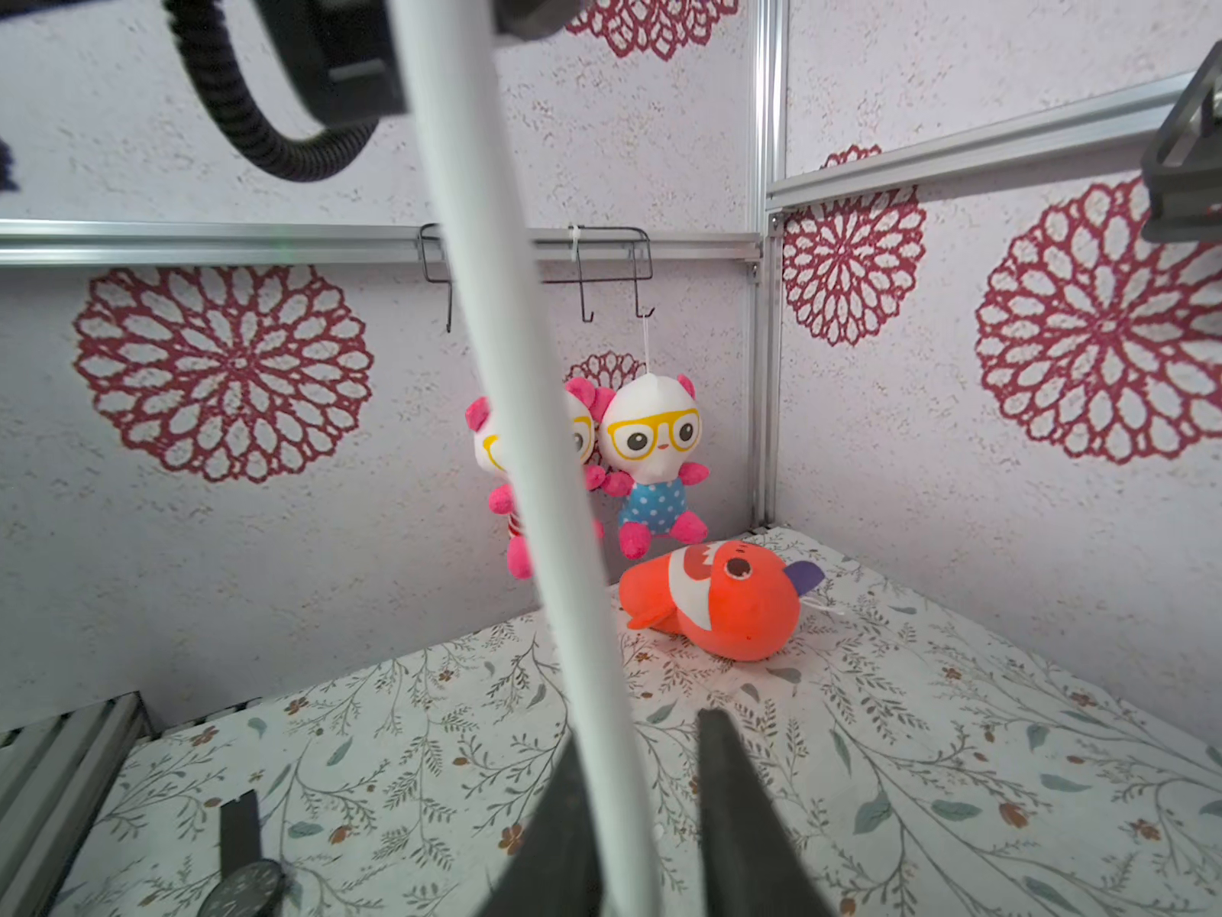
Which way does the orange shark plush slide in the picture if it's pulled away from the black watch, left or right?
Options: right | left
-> right
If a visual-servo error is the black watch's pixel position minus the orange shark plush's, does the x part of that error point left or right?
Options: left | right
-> left
